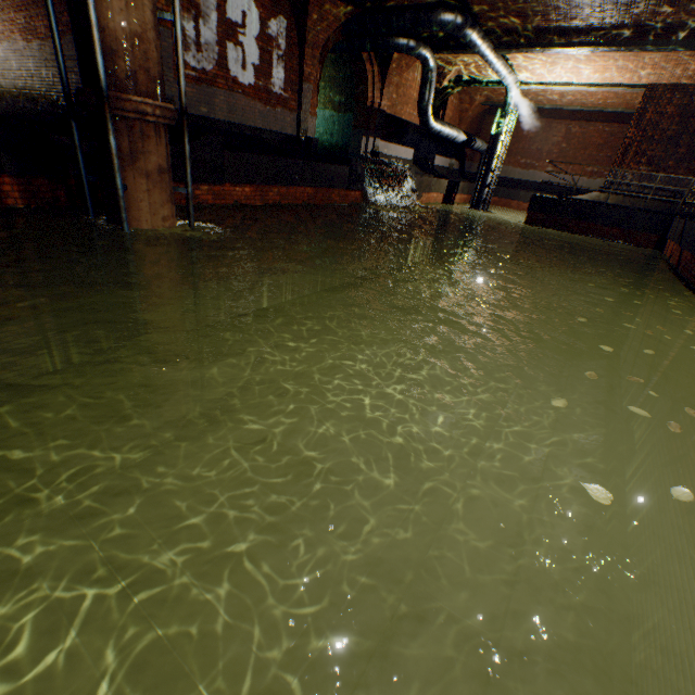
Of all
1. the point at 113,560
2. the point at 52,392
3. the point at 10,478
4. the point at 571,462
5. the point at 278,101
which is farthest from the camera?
the point at 278,101

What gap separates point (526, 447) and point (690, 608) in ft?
15.2

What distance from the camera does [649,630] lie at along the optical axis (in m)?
3.83

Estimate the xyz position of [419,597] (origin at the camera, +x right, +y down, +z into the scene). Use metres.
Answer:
(1.02, 3.54, 4.92)

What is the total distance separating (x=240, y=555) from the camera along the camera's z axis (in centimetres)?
537

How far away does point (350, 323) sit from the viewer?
1273 centimetres

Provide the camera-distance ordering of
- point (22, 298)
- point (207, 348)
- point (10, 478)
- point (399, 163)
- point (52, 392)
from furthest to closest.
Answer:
point (399, 163) → point (207, 348) → point (52, 392) → point (22, 298) → point (10, 478)

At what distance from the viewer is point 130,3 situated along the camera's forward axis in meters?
4.28

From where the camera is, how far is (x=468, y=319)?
15.5 metres

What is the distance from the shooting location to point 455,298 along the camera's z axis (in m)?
17.1

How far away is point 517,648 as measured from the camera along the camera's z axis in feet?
14.0

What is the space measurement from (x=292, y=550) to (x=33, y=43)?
1655 centimetres

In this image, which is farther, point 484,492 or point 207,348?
point 207,348

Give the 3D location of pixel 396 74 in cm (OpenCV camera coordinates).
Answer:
(209, -1156, 1471)

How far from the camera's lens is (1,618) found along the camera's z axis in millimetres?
4301

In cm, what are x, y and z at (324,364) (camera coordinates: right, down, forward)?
(-69, 50, 1032)

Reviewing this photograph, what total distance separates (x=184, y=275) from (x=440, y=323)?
10.3m

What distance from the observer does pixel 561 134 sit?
23359 millimetres

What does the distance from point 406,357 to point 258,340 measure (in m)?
4.85

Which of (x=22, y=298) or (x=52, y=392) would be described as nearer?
(x=22, y=298)

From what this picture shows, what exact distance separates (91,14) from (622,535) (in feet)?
32.4

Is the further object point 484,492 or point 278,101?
point 278,101

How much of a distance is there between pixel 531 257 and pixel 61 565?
59.4ft
